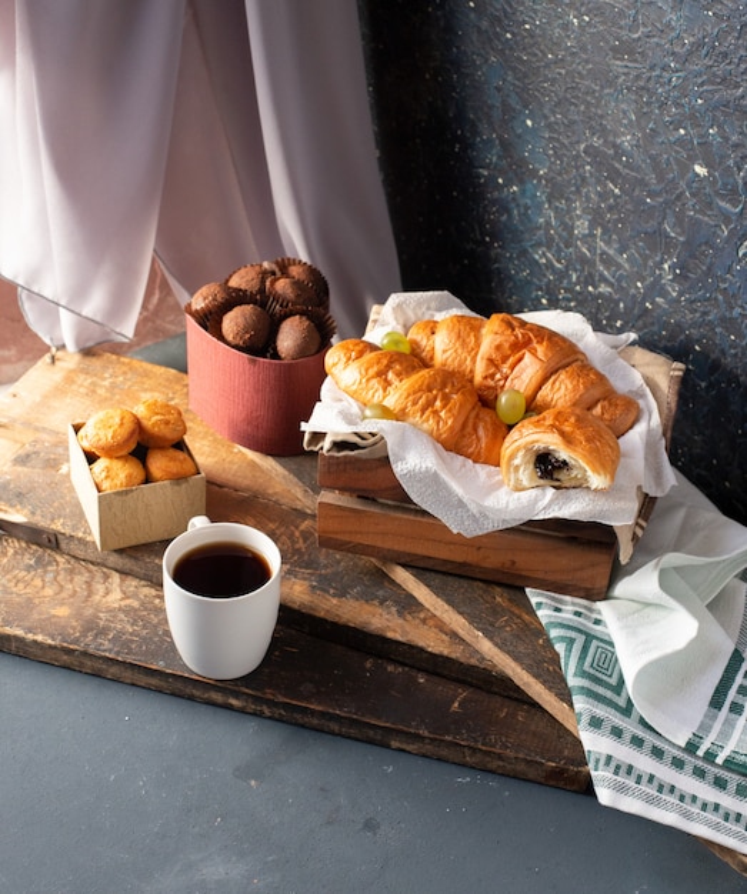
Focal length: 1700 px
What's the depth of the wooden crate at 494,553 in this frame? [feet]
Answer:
4.0
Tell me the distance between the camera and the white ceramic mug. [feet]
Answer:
3.8
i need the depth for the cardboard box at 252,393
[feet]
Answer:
4.4
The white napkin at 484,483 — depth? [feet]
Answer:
3.9
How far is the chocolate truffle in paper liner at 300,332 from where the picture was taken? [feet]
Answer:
4.4
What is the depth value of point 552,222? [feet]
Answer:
4.7
